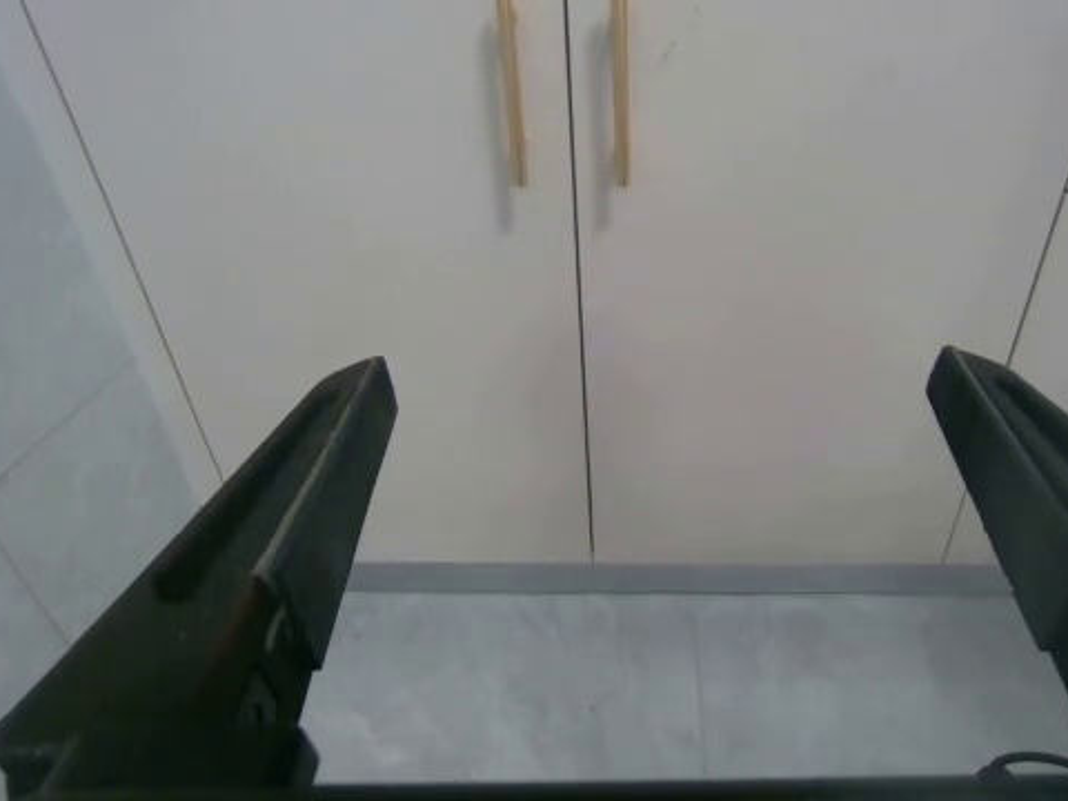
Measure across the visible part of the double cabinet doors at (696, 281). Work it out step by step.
Real span ≈ 80.6 cm
Endpoints: (143, 281), (1031, 281)
Apparent span = 1031 - 143 = 888 px
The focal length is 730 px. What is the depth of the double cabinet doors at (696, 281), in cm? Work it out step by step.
Distance from the camera = focal length × real span / apparent span = 730 × 80.6 / 888 = 66.3 cm
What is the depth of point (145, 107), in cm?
56.8
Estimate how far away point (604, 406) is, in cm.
73.8
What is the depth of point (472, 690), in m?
0.89
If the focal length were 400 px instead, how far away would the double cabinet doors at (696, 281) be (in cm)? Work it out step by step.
Distance from the camera = focal length × real span / apparent span = 400 × 80.6 / 888 = 36.3 cm
